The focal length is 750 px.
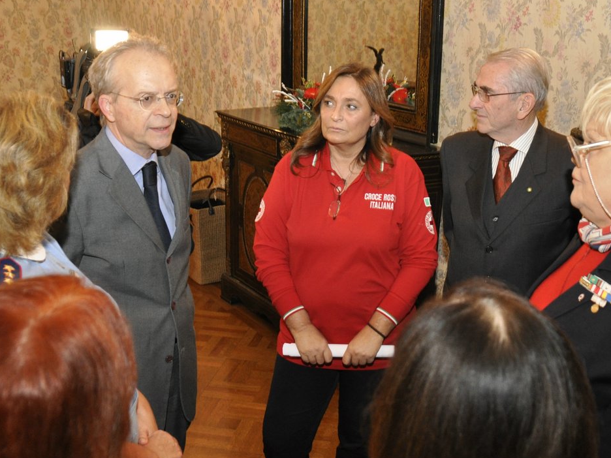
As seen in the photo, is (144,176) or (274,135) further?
(274,135)

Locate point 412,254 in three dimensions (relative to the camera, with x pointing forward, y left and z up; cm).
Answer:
(267, -38, -9)

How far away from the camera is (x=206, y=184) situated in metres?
7.15

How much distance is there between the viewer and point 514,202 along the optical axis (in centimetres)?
274

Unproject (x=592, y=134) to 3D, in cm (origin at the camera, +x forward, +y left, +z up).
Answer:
(192, -75, 25)

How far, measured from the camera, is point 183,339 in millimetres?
2537

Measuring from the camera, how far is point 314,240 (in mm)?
2601

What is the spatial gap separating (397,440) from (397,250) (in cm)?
169

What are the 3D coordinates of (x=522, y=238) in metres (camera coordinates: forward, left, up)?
(2.70, -0.79, -0.03)

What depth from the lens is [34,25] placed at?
9166mm

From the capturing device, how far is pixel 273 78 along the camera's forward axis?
5.80 m

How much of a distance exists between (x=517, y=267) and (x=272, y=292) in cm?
90

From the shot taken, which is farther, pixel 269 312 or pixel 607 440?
pixel 269 312

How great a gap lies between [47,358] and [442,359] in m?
0.52

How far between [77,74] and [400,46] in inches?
108

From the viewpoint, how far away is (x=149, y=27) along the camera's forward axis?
8097 millimetres

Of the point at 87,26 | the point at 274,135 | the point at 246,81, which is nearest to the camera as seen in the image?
the point at 274,135

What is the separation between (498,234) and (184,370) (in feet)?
4.01

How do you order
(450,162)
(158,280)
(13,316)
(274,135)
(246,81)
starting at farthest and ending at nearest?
1. (246,81)
2. (274,135)
3. (450,162)
4. (158,280)
5. (13,316)

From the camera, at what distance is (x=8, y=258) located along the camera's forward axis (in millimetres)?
1754

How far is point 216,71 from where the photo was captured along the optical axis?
22.2 ft

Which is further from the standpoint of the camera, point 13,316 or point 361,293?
point 361,293

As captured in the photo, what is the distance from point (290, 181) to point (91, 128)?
116 cm
